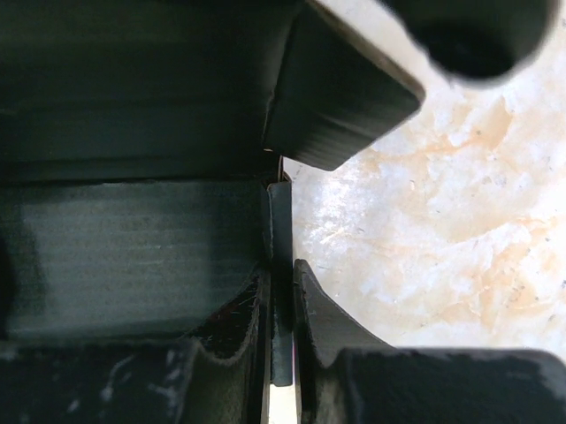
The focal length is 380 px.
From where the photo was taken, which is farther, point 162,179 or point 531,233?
point 531,233

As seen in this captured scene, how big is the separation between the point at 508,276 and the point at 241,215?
125 millimetres

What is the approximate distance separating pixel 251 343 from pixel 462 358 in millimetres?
48

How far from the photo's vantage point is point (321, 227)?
0.512ft

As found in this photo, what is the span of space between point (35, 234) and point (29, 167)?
26 mm

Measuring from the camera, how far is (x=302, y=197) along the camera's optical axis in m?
0.152

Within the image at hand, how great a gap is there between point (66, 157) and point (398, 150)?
0.125 meters

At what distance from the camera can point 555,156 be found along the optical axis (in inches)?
6.30

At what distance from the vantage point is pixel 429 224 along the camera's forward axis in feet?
0.529

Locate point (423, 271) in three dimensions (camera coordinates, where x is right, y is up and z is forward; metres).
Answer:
(0.062, -0.026, 0.167)

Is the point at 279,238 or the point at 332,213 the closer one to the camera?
the point at 279,238

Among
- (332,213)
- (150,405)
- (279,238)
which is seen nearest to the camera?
(150,405)

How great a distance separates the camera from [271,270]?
5.09 inches

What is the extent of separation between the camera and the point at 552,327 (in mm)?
183

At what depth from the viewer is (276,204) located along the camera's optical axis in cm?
13.3

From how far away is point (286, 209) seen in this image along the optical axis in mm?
134

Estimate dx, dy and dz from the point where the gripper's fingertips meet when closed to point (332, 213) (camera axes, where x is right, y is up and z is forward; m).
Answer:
(0.020, 0.021, 0.006)

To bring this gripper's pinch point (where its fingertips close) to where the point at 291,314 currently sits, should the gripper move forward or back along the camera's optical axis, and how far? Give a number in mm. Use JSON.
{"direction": "back", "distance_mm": 28}

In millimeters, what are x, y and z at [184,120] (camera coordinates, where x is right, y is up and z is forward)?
(-35, 33, 138)

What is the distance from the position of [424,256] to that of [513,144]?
0.060 metres

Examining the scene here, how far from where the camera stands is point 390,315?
0.171 meters

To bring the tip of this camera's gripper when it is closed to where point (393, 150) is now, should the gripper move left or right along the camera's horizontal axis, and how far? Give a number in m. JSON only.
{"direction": "right", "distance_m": 0.044}

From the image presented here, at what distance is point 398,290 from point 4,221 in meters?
0.160

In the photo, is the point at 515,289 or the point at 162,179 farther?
the point at 515,289

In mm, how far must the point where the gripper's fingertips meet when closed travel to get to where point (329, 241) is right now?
23

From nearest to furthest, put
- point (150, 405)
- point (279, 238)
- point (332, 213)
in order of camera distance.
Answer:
point (150, 405), point (279, 238), point (332, 213)

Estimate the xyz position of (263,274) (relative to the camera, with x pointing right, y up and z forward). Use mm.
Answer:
(-6, -20, 125)
